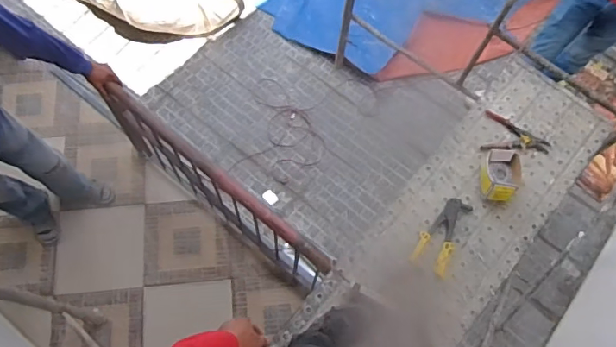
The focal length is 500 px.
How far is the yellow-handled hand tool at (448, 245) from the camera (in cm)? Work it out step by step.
Edge pixels: (469, 205), (438, 275)
Real size across the view ≈ 23.8 cm
Size in pixels = √((469 - 438)² + (275 - 205)²) = 77 px
Depth = focal length · real size / size in pixels = 500 · 23.8 / 77 = 154.5 cm
